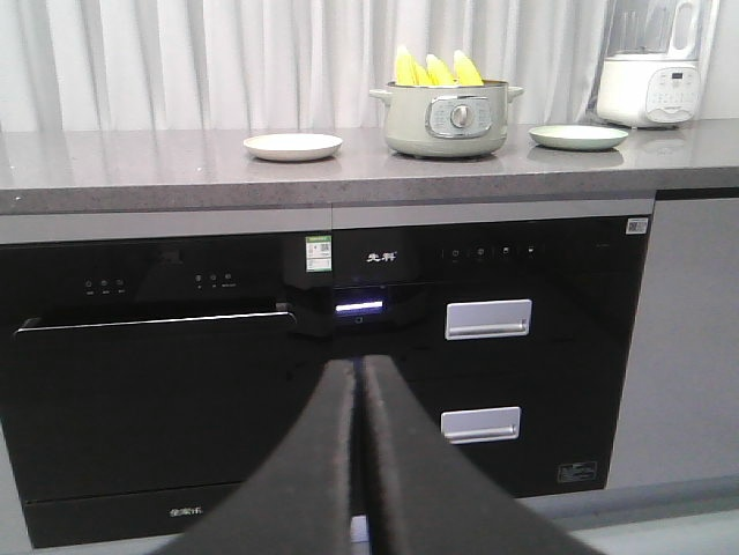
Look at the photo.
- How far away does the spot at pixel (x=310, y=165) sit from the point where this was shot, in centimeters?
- 105 cm or so.
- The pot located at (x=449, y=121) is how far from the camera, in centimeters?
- I'd estimate 103 cm.
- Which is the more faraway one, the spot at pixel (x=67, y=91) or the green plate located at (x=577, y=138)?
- The spot at pixel (x=67, y=91), by depth.
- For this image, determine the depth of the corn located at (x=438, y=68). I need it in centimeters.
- Depth: 120 cm.
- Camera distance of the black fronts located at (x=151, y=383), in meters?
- The black fronts located at (x=151, y=383) sits about 1.02 m away.
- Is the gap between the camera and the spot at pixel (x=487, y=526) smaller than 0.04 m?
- Nope.
